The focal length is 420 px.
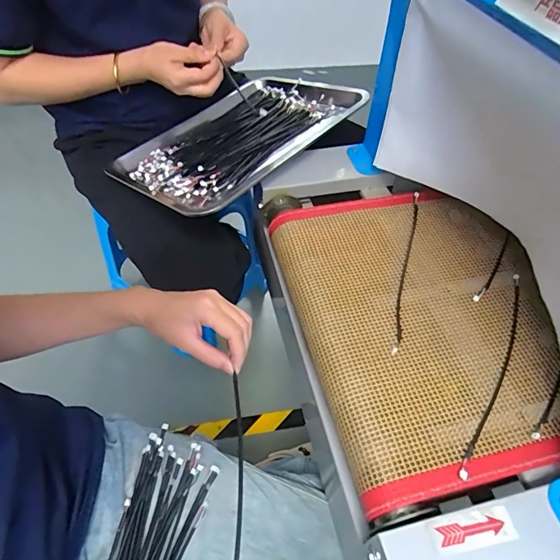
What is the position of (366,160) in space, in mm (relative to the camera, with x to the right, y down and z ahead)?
(139, -193, 673)

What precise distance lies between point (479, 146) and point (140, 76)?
53.0 centimetres

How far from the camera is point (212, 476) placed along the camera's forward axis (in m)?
0.471

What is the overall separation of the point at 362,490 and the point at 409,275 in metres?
0.268

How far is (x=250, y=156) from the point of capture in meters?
0.664

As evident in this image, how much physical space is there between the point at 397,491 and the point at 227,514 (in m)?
0.196

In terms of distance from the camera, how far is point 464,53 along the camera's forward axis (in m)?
0.443

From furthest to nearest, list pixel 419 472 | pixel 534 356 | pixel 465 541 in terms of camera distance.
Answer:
1. pixel 534 356
2. pixel 419 472
3. pixel 465 541

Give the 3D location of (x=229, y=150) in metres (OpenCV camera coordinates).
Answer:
(-0.081, -0.211, 0.678)

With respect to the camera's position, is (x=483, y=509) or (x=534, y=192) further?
(x=534, y=192)

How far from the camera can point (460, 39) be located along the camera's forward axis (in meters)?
0.446

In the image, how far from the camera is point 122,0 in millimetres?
640

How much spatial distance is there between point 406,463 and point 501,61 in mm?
386

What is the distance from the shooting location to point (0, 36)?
617mm

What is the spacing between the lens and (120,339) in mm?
1143

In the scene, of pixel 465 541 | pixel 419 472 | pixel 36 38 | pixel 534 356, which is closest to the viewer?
pixel 465 541

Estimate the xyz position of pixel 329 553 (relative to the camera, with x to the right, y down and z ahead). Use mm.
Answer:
(57, 317, 484)

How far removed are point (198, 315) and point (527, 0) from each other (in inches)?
15.27

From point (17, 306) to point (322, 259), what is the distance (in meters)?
0.354

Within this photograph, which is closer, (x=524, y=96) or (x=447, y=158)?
(x=524, y=96)

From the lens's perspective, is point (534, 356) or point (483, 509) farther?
point (534, 356)

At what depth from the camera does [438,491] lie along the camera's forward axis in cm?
37.5

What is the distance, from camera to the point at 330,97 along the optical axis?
755mm
